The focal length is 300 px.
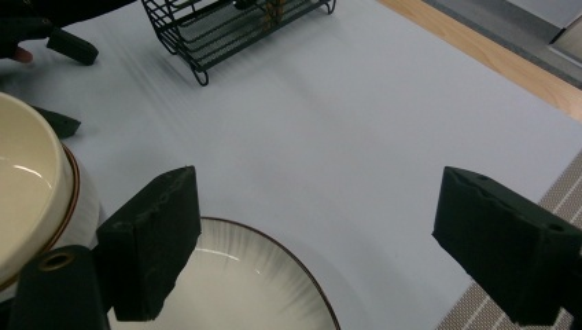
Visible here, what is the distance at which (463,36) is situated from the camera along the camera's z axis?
0.39 meters

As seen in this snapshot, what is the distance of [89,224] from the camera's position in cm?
18.7

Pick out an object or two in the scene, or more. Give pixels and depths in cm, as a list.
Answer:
- plate (268, 289): 19.2 cm
- cream bowl (28, 200): 19.3 cm

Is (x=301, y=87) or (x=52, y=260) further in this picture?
(x=301, y=87)

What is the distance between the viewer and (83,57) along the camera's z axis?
0.31 metres

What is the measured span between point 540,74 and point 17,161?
0.52 meters

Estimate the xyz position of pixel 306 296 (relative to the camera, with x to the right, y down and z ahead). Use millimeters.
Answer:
(10, 79, 177)

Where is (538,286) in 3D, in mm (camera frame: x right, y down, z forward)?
(55, 27, 66)

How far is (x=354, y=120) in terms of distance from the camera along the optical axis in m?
0.29

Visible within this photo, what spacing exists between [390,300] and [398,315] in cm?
1.0

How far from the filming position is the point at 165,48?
0.34 metres

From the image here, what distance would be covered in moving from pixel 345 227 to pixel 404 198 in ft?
0.19

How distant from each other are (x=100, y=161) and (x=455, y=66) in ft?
1.22

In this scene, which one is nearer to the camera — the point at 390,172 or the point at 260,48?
the point at 390,172

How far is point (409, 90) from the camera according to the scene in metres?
0.31

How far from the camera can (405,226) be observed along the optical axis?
0.771 feet

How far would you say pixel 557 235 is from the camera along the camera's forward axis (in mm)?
61
